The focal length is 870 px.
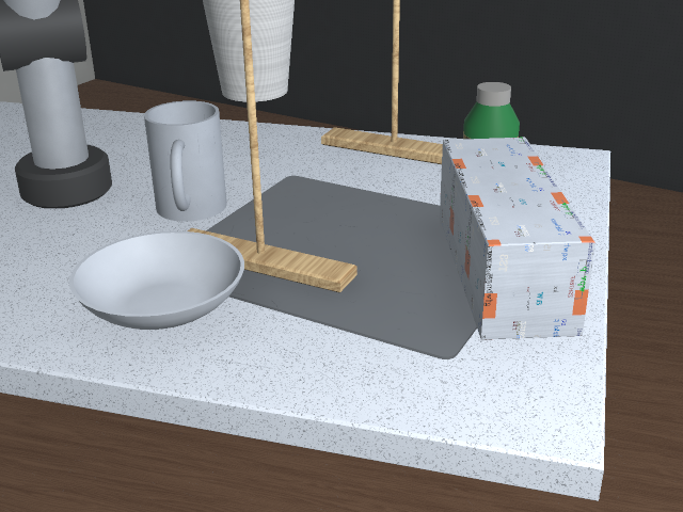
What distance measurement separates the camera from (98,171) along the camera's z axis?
0.830 metres

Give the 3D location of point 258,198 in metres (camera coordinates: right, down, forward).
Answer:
(-0.065, -0.045, 0.685)

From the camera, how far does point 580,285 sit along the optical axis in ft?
1.960

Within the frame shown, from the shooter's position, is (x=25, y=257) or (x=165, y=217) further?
(x=165, y=217)

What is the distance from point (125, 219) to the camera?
2.631 ft

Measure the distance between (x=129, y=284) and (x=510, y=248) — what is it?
29.7 cm

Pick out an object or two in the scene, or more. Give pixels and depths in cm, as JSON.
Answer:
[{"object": "mug", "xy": [186, 160], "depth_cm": 76.8}, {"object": "box", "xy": [513, 240], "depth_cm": 58.4}, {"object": "bowl", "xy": [157, 278], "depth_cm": 68.9}]

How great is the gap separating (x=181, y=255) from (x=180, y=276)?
0.019 metres

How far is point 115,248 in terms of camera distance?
2.250 ft

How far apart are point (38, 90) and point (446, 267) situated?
0.401 metres

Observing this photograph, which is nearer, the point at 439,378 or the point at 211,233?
the point at 439,378

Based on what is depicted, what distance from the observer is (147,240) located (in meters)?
0.698

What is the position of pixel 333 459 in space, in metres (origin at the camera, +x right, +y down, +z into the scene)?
(-0.017, 0.420, 1.795)

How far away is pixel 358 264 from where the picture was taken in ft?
2.348

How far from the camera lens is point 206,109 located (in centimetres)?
80.5

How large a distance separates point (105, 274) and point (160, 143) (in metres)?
0.148

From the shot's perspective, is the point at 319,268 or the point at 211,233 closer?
the point at 319,268

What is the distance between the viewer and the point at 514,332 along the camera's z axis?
613 millimetres
